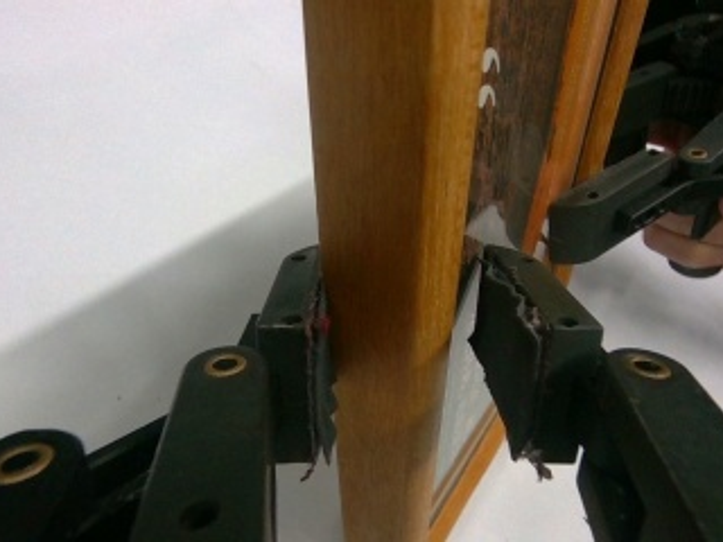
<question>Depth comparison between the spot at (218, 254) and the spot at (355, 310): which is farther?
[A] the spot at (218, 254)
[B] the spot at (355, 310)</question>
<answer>A</answer>
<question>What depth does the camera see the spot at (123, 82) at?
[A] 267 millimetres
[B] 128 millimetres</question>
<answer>A</answer>
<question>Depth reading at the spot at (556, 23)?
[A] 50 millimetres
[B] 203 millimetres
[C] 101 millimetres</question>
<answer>C</answer>
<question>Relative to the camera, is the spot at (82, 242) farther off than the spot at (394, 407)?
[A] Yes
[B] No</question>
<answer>A</answer>
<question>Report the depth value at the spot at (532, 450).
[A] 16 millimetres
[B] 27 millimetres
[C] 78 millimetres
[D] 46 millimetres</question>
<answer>C</answer>
